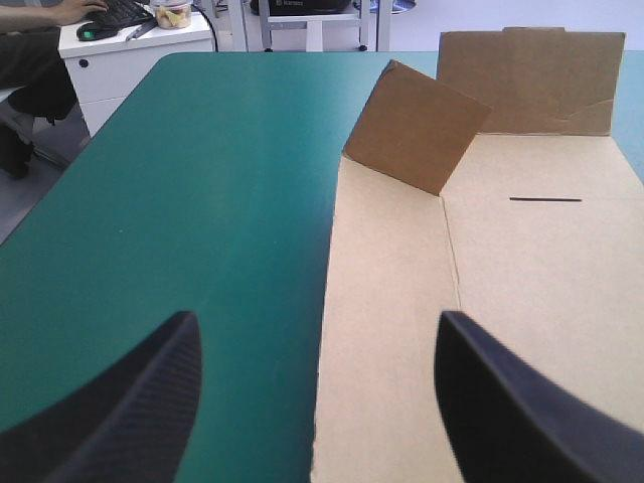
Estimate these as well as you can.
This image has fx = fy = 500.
The Euclidean distance from the gripper fingertips to the teal-green cover at pixel (201, 201) is 376 millimetres.
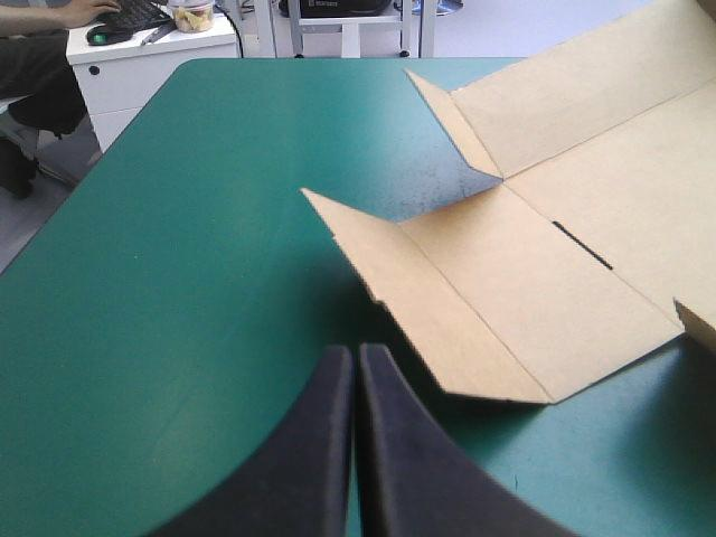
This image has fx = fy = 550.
The Euclidean distance from the gripper fingertips to the box at pixel (446, 301) is 254 millimetres.
